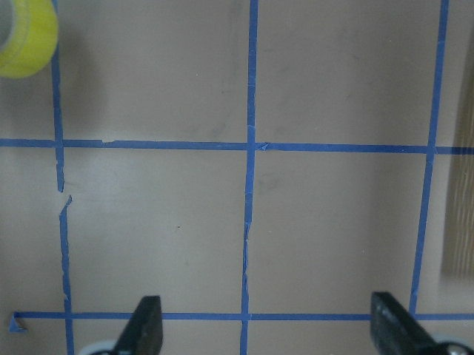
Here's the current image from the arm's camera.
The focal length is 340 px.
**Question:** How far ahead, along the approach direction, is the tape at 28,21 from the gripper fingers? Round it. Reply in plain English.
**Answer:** Moving straight along its axis, the tool tip reaches the level of the tape at 28,21 after 8 in.

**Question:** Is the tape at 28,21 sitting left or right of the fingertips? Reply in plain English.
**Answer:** In this image, the tape at 28,21 sits on the gripper's left.

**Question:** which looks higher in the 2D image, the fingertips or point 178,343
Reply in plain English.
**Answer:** The fingertips are higher in the 2D image.

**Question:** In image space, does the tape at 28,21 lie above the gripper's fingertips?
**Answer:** Yes.

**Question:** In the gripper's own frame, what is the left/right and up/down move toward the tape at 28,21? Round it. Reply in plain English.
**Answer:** To line the gripper up with the tape at 28,21 in its own frame, it should move 9 in to the left and 8 in up.

